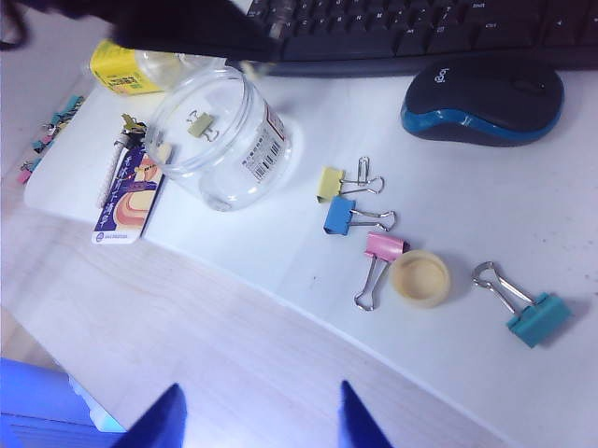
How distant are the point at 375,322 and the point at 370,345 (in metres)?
0.014

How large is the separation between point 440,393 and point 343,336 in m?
0.064

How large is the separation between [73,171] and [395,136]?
40.3 centimetres

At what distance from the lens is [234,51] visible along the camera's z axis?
8.69 inches

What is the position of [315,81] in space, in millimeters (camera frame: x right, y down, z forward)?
(10, -128, 387)

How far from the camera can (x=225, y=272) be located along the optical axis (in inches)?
13.03

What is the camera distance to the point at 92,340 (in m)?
0.452

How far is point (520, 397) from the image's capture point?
20.4 cm

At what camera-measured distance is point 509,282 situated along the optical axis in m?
0.230

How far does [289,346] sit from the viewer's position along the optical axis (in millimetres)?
341

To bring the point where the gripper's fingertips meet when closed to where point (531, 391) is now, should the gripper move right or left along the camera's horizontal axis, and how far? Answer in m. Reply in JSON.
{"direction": "right", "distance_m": 0.117}

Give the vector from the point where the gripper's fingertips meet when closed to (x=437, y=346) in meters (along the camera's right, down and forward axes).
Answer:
(0.082, 0.030, 0.136)

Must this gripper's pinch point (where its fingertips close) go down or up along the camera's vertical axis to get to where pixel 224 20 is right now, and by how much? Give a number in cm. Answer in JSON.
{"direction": "up", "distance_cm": 14.0}

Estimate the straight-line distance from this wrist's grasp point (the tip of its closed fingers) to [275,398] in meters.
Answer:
0.250

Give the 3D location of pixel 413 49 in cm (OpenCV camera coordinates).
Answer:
(8.1, -12.9, 31.7)

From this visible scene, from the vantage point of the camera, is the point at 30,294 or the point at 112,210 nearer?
the point at 112,210

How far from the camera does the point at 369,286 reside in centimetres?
26.6

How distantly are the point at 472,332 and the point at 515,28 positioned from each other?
0.199 m

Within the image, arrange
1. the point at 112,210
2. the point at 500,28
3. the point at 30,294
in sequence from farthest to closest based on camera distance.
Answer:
the point at 30,294 > the point at 112,210 > the point at 500,28

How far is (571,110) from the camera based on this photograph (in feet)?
0.851

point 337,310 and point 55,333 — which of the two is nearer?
point 337,310

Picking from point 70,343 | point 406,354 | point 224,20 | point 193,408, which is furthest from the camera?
point 70,343

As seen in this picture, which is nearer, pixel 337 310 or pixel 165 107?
pixel 337 310

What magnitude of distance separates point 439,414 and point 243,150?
0.222 m

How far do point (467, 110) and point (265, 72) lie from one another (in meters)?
0.227

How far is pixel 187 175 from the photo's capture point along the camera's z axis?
31.9 centimetres

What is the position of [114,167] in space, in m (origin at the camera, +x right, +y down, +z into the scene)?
(-0.205, -0.060, 0.462)
